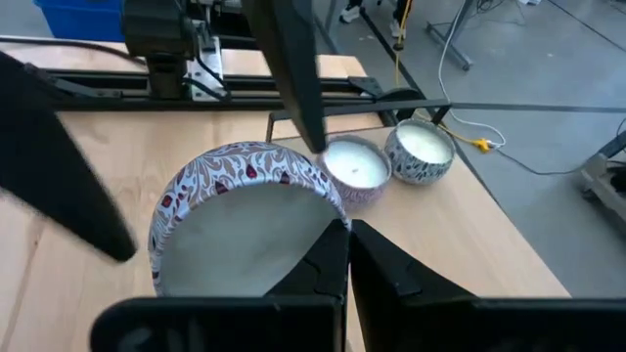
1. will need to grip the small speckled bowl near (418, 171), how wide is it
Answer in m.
0.057
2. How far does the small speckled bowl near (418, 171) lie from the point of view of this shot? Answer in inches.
10.8
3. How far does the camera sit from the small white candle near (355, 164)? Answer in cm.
25.3
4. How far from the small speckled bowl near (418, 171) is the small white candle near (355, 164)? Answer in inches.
2.4
